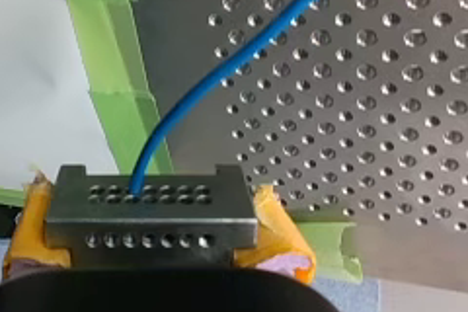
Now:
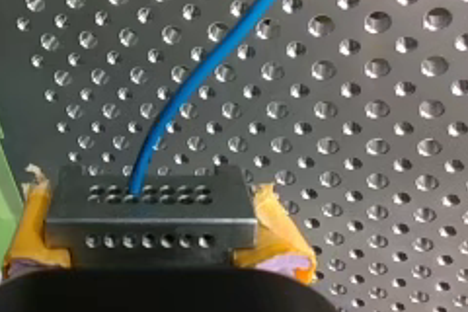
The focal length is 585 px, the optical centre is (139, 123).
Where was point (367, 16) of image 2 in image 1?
out of view
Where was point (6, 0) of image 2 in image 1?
out of view
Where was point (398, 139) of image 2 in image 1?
out of view
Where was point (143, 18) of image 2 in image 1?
out of view
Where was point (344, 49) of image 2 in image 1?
out of view
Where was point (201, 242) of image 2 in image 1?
moved
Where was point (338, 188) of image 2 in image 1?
out of view
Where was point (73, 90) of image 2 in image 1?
out of view
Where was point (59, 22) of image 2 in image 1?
out of view
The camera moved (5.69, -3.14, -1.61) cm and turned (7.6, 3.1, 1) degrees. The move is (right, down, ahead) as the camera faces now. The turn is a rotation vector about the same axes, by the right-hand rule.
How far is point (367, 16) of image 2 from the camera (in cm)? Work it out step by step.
In image 1: out of view, so can't triangulate
Estimated depth ≈ 22.1 cm
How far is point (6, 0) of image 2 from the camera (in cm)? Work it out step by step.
In image 1: out of view, so can't triangulate
Estimated depth ≈ 26.6 cm
